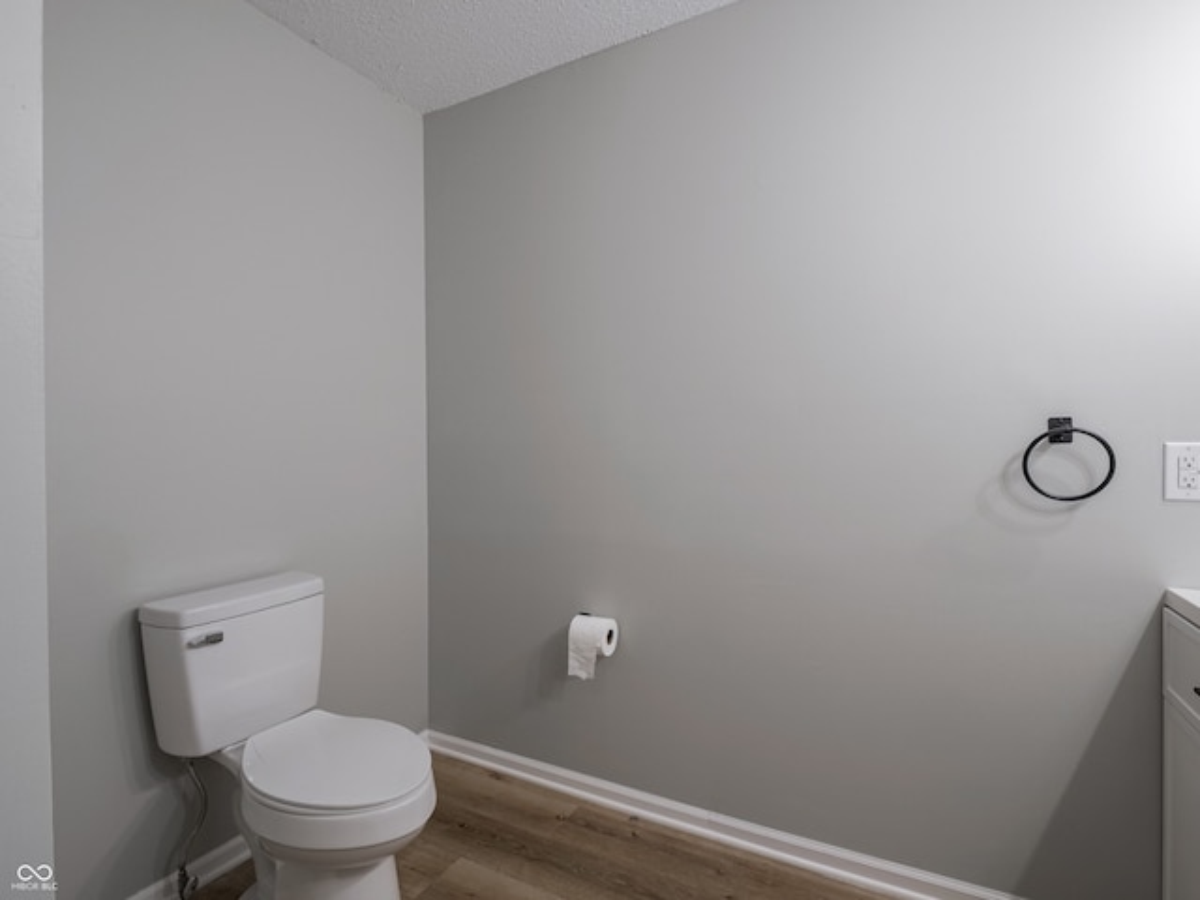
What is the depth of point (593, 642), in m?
1.904
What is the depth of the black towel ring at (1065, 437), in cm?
141.5
